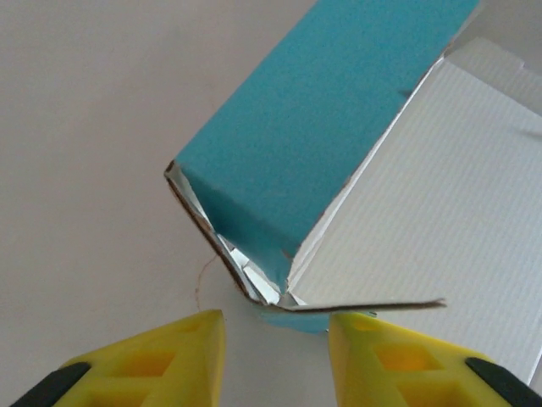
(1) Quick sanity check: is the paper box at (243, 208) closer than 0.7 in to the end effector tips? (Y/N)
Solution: N
